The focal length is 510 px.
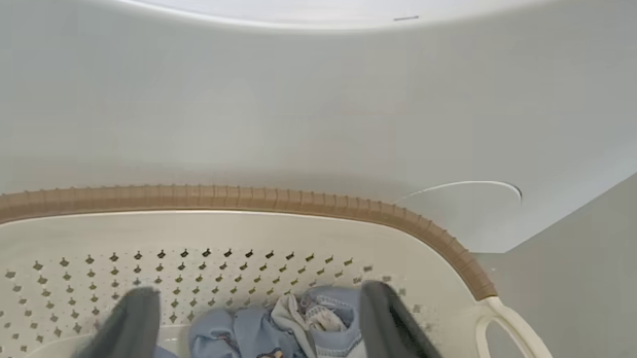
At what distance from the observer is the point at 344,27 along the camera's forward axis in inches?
7.62

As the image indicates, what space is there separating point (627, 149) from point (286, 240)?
225 millimetres

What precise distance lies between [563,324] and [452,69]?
334mm

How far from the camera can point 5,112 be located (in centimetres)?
19.0

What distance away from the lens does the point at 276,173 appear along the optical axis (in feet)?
0.908

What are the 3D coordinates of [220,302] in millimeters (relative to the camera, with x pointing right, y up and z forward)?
(-64, -82, 327)

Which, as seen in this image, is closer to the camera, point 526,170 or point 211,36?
point 211,36

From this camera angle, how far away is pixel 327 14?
7.52 inches

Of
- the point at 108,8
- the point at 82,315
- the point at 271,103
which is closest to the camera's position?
the point at 108,8

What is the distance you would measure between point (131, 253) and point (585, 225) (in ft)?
1.512

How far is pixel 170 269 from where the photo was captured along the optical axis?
278 millimetres

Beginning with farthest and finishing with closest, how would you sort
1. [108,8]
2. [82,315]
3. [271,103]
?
1. [82,315]
2. [271,103]
3. [108,8]

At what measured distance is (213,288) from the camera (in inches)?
12.27

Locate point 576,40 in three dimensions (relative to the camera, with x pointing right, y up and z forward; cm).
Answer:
(10.8, 5.8, 22.5)

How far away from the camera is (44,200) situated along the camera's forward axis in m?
0.213

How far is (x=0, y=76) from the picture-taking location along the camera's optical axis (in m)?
0.174

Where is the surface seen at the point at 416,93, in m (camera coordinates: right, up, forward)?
(0.043, 0.038, 0.236)

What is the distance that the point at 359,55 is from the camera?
0.205 m

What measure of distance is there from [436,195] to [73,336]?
0.814ft

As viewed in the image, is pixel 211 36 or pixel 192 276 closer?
pixel 211 36

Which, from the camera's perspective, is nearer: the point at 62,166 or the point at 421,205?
the point at 62,166

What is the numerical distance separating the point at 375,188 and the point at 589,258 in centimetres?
30.9

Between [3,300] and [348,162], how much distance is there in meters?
0.192
